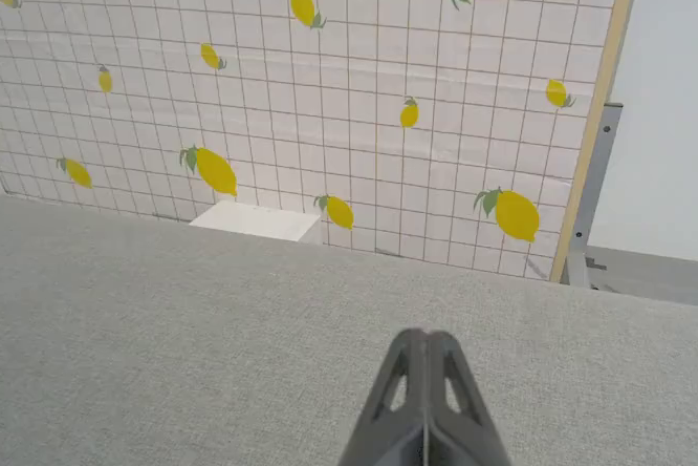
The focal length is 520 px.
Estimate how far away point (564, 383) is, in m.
0.325
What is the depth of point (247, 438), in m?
0.276
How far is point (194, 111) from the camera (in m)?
0.957
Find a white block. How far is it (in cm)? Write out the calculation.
Location: (287, 220)
Edges: (204, 212), (321, 230)
Span in pixels = √((321 − 204)² + (230 − 212)²) = 118 px
Actual span ≈ 23.4 cm
Depth = focal length × actual span ÷ span in pixels = 520 × 23.4 ÷ 118 = 103.1 cm
